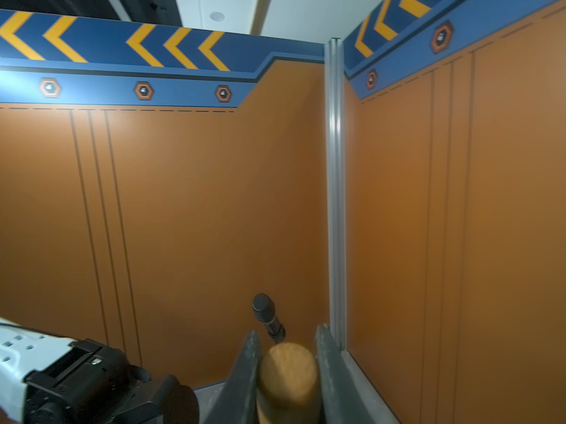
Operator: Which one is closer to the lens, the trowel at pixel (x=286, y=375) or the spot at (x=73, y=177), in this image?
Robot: trowel at pixel (x=286, y=375)
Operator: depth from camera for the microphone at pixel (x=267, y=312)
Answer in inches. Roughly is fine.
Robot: 19
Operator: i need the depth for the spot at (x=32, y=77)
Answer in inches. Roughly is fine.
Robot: 22
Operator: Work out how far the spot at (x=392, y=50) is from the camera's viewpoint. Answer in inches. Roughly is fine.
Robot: 20
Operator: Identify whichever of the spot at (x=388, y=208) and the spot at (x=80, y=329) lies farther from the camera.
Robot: spot at (x=80, y=329)
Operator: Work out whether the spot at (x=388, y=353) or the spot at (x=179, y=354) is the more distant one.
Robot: spot at (x=179, y=354)
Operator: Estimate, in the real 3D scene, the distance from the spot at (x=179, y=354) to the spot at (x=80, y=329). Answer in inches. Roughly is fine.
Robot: 10
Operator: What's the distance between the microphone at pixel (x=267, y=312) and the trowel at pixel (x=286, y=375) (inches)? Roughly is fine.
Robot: 17
